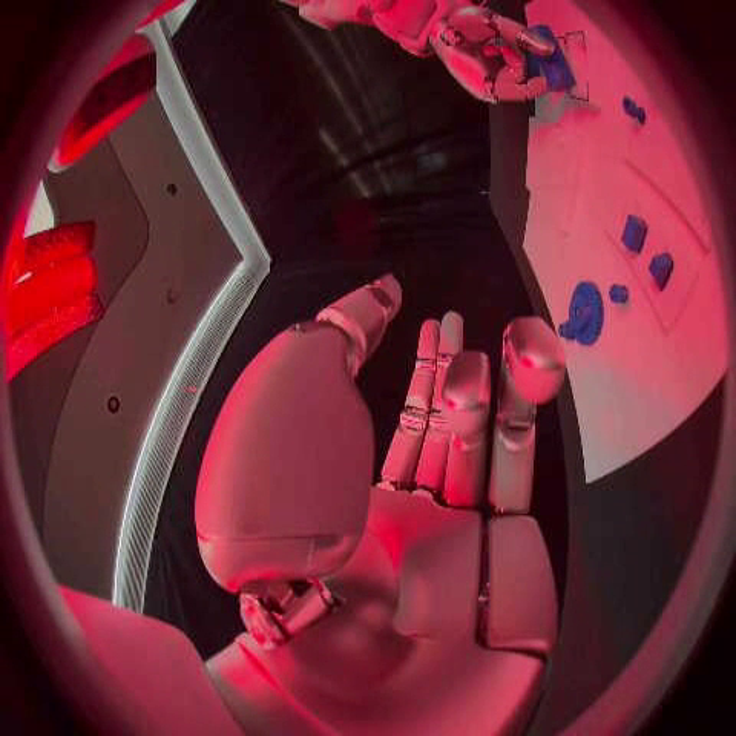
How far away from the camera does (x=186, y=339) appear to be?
49.67 inches

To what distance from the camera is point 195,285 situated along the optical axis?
126.0 centimetres

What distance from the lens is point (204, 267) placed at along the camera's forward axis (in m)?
1.296

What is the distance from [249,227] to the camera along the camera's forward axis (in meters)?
1.576

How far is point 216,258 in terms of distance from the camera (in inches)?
53.97

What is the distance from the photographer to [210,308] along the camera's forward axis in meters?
1.415

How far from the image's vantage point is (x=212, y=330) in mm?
1449

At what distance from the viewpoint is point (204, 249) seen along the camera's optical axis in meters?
1.258

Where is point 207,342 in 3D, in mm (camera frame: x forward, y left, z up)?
(1425, 1369, 170)

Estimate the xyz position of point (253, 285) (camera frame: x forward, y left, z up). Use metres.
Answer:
(1.744, 1.117, 0.626)

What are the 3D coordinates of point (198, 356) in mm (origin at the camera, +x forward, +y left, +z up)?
(1361, 1415, 76)

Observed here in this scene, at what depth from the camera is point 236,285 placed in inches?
62.51
